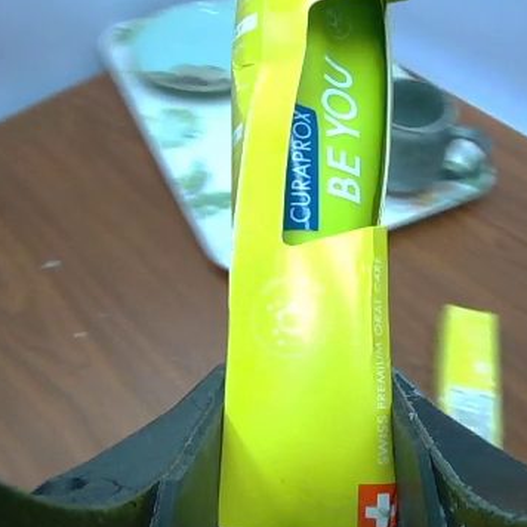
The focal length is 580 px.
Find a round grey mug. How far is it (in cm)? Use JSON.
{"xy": [425, 114], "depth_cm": 56.1}
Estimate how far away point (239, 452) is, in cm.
10.8
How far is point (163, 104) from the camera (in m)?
0.662
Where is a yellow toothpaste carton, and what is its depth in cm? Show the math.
Position in the image: (307, 470)
Edge pixels: (233, 235), (384, 239)
Apparent size = √((384 − 233)² + (239 − 235)²) = 151 px
Physical size ≈ 3.0 cm
Depth = focal length × physical size ÷ apparent size = 580 × 3.0 ÷ 151 = 11.5 cm
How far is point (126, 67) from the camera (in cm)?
69.5
